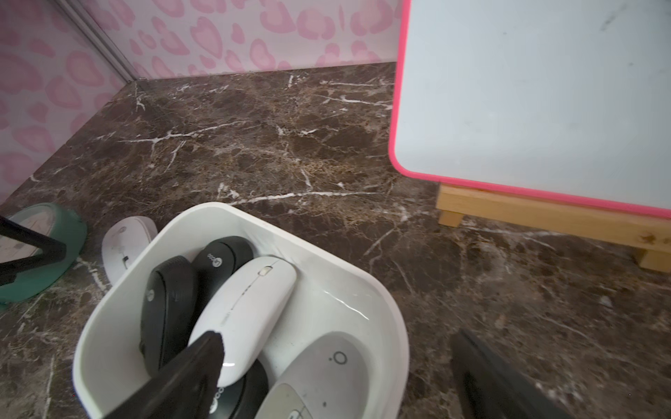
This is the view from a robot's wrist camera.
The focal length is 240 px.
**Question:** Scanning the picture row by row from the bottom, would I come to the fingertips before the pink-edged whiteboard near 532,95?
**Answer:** yes

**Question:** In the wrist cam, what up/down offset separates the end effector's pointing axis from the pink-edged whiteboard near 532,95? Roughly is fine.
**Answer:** up 8 centimetres

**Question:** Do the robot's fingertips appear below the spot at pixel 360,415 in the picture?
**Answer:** no

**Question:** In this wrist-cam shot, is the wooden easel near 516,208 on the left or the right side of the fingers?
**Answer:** right

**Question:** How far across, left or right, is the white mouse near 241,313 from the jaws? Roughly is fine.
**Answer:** left 8 centimetres

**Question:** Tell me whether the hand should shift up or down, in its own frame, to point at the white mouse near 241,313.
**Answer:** down

